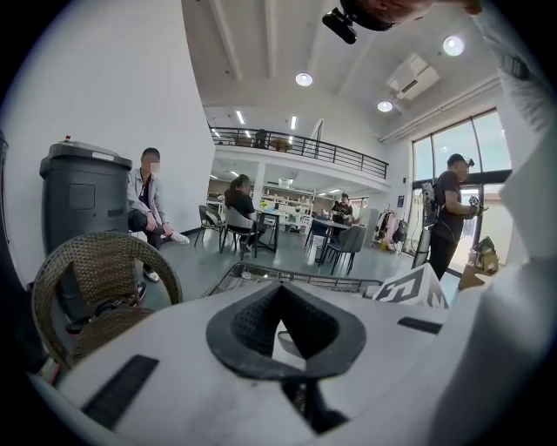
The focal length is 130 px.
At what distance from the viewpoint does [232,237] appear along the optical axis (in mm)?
2721

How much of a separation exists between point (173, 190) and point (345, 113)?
5.904m

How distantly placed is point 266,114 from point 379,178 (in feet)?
17.790

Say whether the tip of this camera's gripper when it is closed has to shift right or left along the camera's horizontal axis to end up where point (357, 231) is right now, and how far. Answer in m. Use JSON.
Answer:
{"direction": "right", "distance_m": 1.006}

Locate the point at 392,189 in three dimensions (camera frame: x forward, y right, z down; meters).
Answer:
(4.023, 4.269, -1.191)

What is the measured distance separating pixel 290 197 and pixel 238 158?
2180mm

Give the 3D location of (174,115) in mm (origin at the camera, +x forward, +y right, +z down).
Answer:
(1133, -1338, -1347)

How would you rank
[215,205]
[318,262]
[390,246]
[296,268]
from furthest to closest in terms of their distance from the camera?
[215,205] > [390,246] > [318,262] > [296,268]

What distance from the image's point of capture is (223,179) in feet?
22.838

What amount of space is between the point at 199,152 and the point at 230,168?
13.196 feet

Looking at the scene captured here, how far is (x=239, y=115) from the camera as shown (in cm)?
497.7

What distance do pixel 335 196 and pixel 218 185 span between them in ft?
21.575

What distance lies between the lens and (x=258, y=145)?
418.7 centimetres

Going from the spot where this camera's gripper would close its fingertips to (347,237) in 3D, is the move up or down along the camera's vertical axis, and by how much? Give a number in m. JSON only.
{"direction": "down", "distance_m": 0.159}

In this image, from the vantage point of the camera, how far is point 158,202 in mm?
954

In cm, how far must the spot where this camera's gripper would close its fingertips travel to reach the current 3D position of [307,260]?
222.8

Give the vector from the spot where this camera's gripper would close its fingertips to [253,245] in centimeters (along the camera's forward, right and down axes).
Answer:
(213.9, -45.6, 37.3)

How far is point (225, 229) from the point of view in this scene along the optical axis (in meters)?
1.777

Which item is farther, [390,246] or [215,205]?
[215,205]

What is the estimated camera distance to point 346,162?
4.302 m

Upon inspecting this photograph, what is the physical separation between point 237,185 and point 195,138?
1277mm

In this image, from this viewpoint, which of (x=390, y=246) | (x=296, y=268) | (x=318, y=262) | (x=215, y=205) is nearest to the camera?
(x=296, y=268)

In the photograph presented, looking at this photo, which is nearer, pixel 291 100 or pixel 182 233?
pixel 182 233

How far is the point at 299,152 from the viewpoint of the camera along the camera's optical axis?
4.637 m

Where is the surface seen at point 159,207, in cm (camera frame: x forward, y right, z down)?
(95.4, -109.1, -11.9)

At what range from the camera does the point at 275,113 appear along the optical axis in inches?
189.09

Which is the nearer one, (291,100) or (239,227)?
(239,227)
